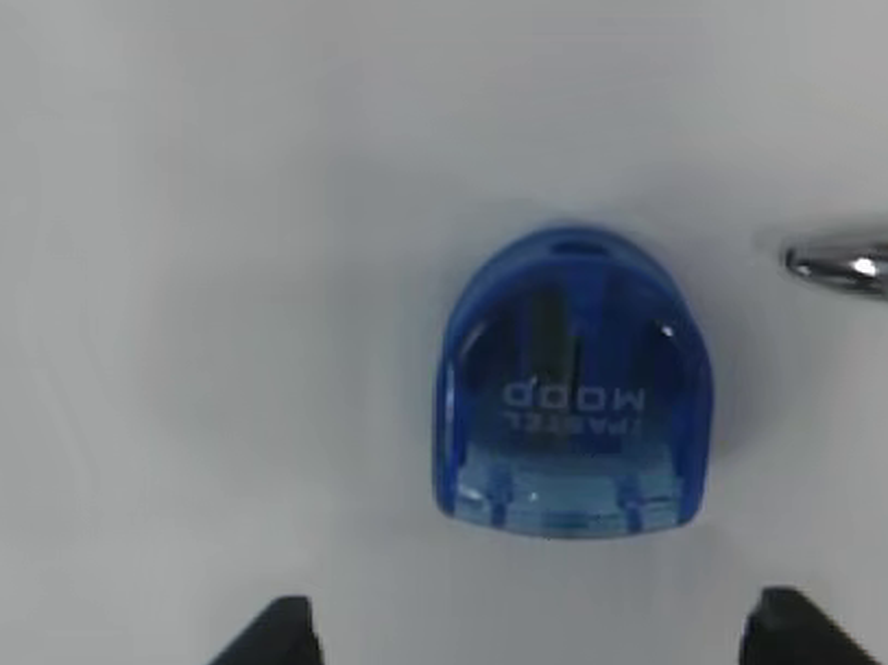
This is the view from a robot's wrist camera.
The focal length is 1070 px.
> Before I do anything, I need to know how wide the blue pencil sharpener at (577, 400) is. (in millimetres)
35 mm
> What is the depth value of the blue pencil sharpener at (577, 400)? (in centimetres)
13.4 cm
